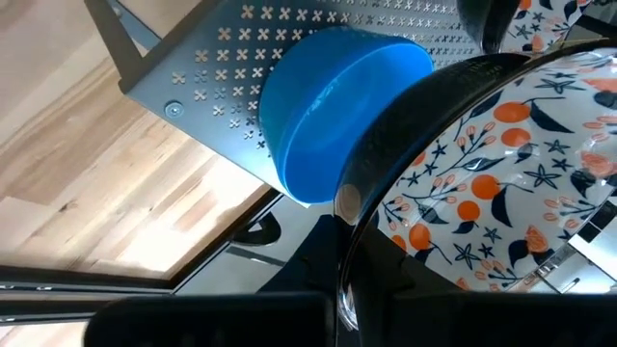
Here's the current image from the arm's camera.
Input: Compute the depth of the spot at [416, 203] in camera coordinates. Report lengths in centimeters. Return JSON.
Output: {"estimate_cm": 14.8}
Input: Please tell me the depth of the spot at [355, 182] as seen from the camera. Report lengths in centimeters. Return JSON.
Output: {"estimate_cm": 8.9}
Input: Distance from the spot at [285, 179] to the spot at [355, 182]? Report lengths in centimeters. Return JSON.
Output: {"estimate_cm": 10.0}
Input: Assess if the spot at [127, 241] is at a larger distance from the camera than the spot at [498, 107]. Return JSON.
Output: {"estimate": true}
